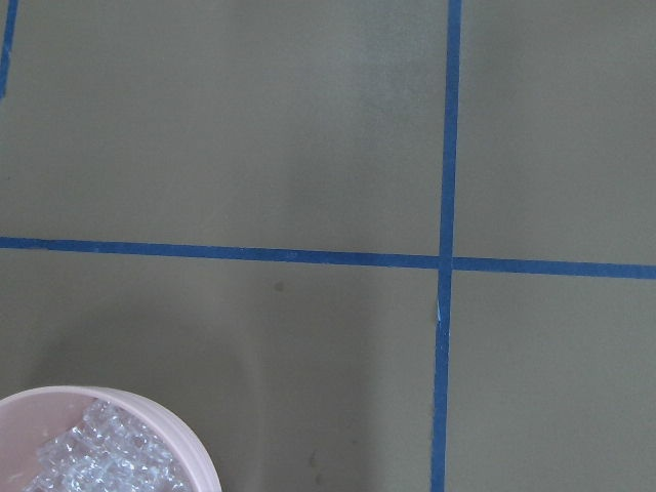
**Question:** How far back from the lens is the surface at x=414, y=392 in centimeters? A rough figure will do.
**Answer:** 36 centimetres

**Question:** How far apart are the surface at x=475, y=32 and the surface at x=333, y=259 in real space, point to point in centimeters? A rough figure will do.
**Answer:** 22 centimetres

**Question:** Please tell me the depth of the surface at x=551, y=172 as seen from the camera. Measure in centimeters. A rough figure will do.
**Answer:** 36 centimetres

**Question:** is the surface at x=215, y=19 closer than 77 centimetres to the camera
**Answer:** yes

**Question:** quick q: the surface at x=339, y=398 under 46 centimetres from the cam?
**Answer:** yes

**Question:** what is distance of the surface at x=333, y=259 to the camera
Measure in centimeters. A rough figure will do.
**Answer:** 38 centimetres

